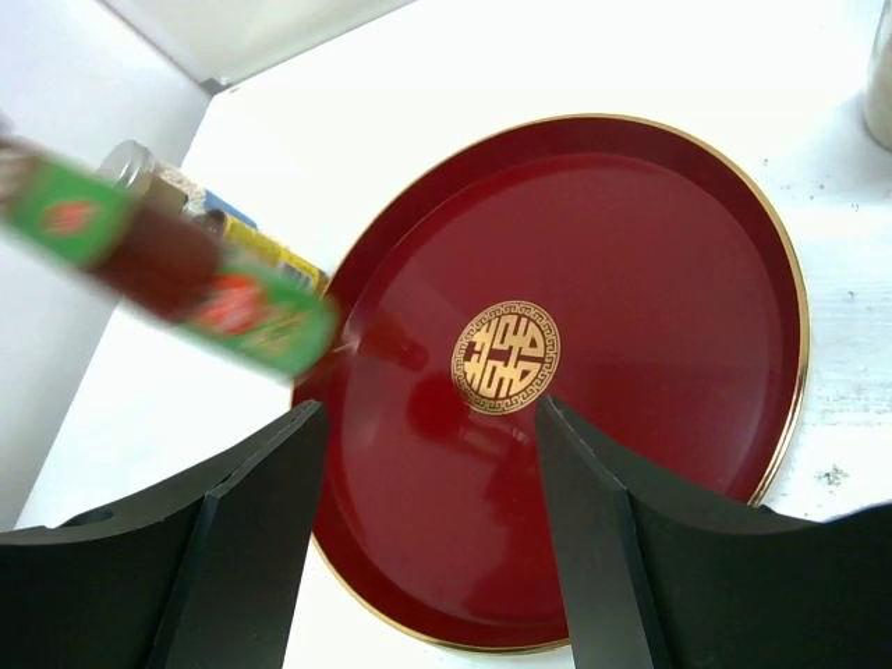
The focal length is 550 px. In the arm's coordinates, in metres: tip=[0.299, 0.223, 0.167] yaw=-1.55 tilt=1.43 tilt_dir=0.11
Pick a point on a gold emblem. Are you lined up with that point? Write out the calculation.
Gold emblem: at (506, 354)
Going straight down, the gripper lands at: (610, 512)
Offset right in the picture ≈ -0.044 m
Offset up in the picture ≈ 0.095 m
Picture right, in the arm's axes = (cos(yaw), sin(yaw)) = (cos(-1.55), sin(-1.55)) = (0.021, -1.000)
Picture up, in the arm's axes = (-sin(yaw), cos(yaw)) = (1.000, 0.021)
Move = offset right · picture right + offset up · picture up = -0.044 · (0.021, -1.000) + 0.095 · (1.000, 0.021) = (0.094, 0.046) m
Goal = tip + move = (0.299, 0.223) + (0.094, 0.046) = (0.393, 0.269) m
Length of the move = √(0.094² + 0.046²) = 0.105 m
Lined up (within 0.02 m)? 0.105 ≥ 0.02, so no
